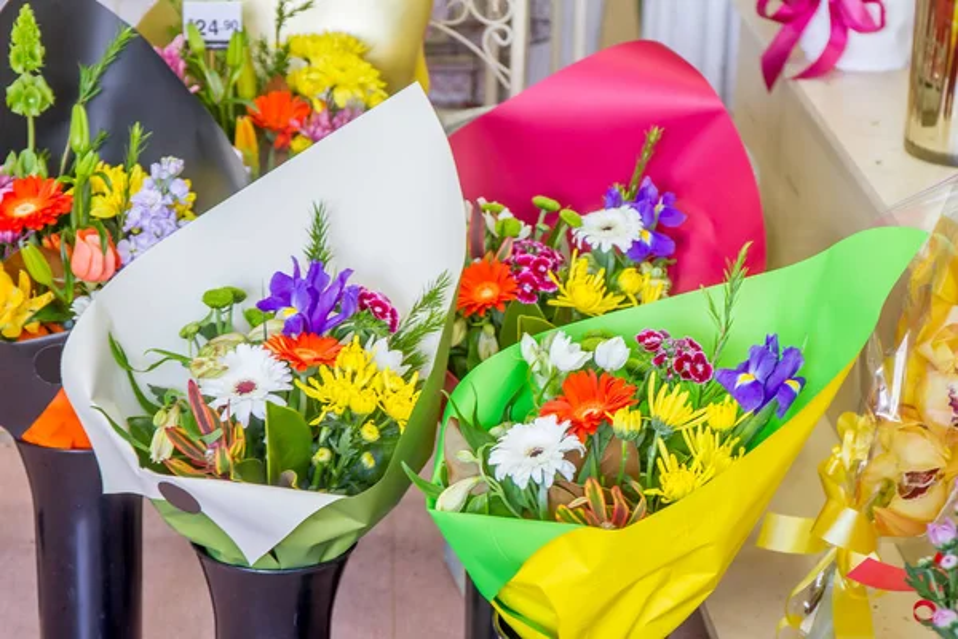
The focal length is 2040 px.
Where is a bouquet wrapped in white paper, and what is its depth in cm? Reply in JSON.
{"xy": [283, 360], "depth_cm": 187.5}
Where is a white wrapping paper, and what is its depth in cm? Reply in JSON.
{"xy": [245, 253], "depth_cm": 200.4}
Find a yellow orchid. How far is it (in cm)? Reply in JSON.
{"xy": [907, 480], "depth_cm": 182.5}
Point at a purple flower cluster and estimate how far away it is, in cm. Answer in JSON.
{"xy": [154, 210], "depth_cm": 213.2}
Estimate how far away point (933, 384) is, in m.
1.81
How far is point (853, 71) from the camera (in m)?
2.63
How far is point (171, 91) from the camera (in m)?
2.21
